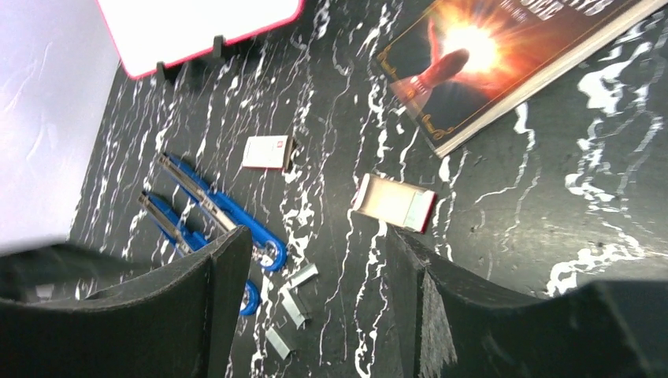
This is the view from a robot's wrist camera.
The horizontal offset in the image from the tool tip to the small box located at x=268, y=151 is 7.1 cm left.
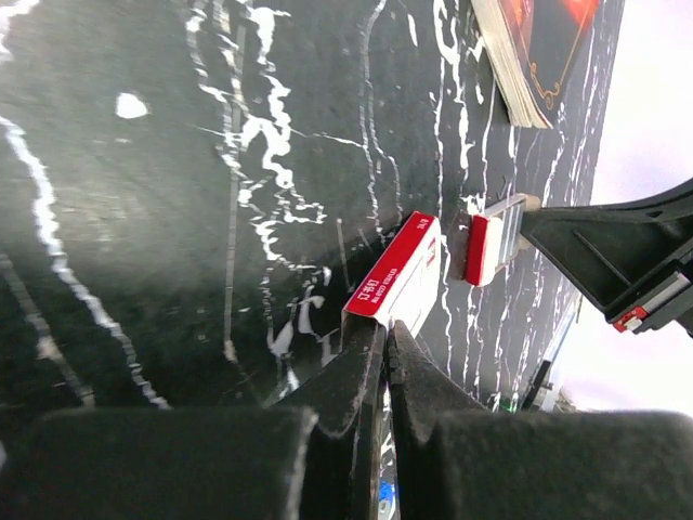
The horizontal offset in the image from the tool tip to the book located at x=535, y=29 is 7.1 cm right.
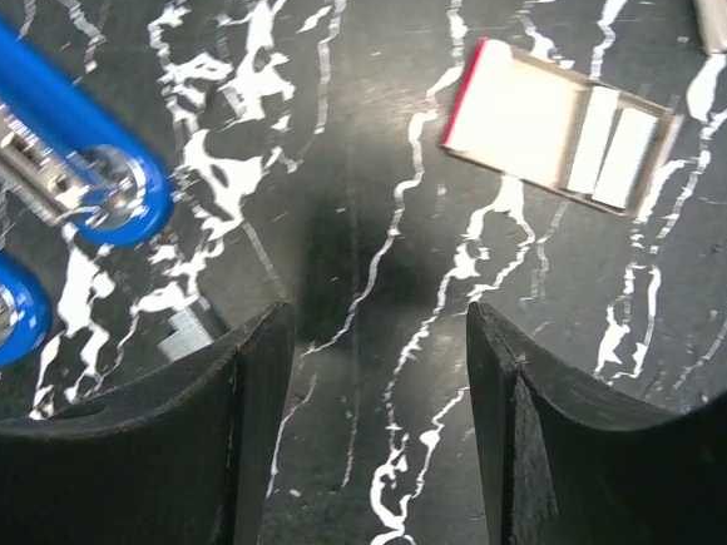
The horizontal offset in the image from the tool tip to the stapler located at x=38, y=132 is 10.5 cm left.
